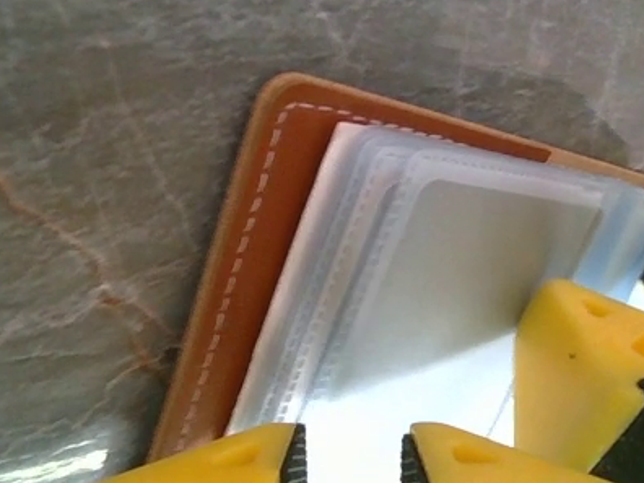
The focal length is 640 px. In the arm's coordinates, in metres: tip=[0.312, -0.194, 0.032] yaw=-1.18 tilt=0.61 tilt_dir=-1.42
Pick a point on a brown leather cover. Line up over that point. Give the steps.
Brown leather cover: at (296, 114)
Going straight down, the gripper lands at: (319, 409)
Error right in the image ≈ 0.003 m
Error up in the image ≈ 0.047 m
Image right, in the arm's axes = (cos(yaw), sin(yaw)) = (cos(-1.18), sin(-1.18)) = (0.381, -0.925)
Image up, in the arm's axes = (-sin(yaw), cos(yaw)) = (0.925, 0.381)
Move = error right × image right + error up × image up = 0.003 × (0.381, -0.925) + 0.047 × (0.925, 0.381) = (0.045, 0.015) m
Goal = tip + move = (0.312, -0.194) + (0.045, 0.015) = (0.357, -0.179) m
Distance to move = √(0.045² + 0.015²) = 0.047 m
Lined up to begin with (within 0.02 m)? 0.047 ≥ 0.02, so no
